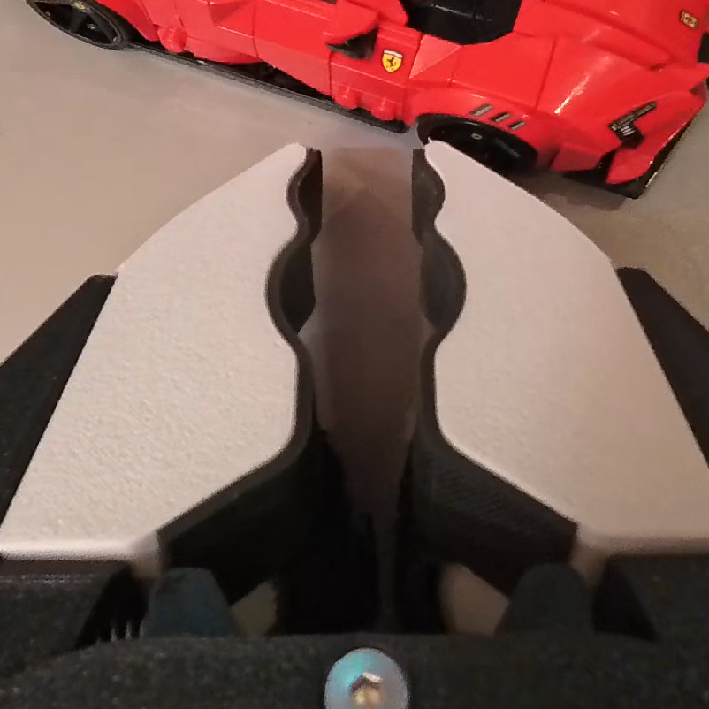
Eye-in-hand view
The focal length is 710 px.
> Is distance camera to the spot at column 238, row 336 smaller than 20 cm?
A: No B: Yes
B: Yes
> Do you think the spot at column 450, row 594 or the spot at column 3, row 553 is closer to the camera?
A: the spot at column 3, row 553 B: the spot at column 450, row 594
A: the spot at column 3, row 553
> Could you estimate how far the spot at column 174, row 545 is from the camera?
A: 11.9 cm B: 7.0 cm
B: 7.0 cm
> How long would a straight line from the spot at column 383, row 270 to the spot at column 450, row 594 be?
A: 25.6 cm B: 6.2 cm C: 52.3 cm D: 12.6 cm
B: 6.2 cm
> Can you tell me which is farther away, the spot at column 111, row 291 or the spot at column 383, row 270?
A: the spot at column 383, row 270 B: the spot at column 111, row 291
A: the spot at column 383, row 270
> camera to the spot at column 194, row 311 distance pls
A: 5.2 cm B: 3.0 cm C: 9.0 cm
C: 9.0 cm
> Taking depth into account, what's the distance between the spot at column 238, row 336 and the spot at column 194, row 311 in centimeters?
0.8 cm
